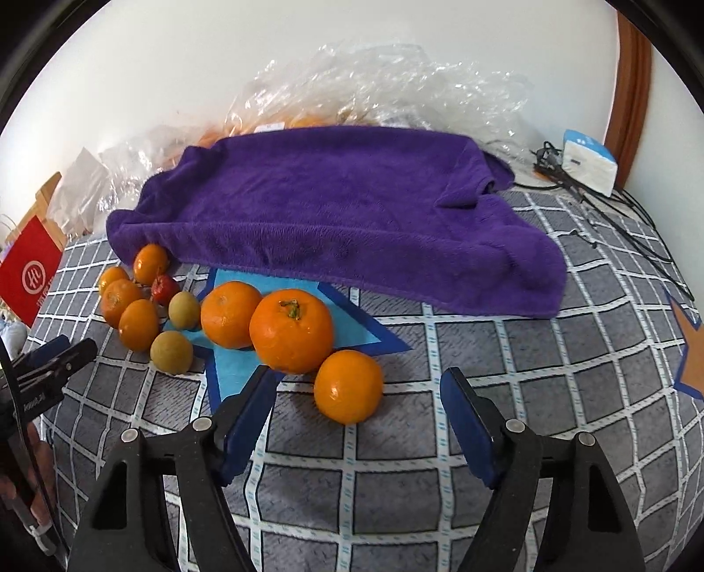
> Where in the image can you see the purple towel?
(343,211)
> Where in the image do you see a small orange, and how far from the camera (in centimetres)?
(349,386), 10.8 centimetres
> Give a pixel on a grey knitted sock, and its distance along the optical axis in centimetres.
Not found
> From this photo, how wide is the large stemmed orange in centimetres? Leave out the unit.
4.2
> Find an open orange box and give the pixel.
Not found
